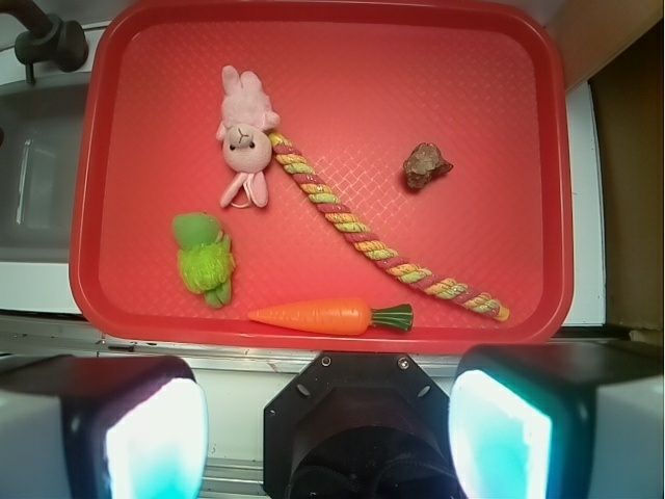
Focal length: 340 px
Find the distance between the surface at (95,53) and the red tray at (322,72). Reply in plain English. The vector from the surface at (95,53) to the red tray at (322,72) has a length of 221 millimetres.
How much is the distance from the green-yellow plush turtle at (201,260) to the surface at (82,318)? Reply in plain English. distance from the green-yellow plush turtle at (201,260) to the surface at (82,318) is roughly 135 millimetres
I'd like to know the distance between the surface at (76,36) and the orange carrot at (329,316). Reply in plain English. The Euclidean distance from the surface at (76,36) to the orange carrot at (329,316) measures 345 millimetres.
400 millimetres — is the surface at (313,226) closer than that to the camera? (yes/no) Yes
In this picture, how far from the camera is the pink plush bunny? Reply in plain English. The camera's distance to the pink plush bunny comes out to 270 millimetres.
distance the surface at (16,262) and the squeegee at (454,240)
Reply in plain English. I can't find the squeegee in this picture.
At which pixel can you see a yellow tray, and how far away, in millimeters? This photo doesn't show any yellow tray.
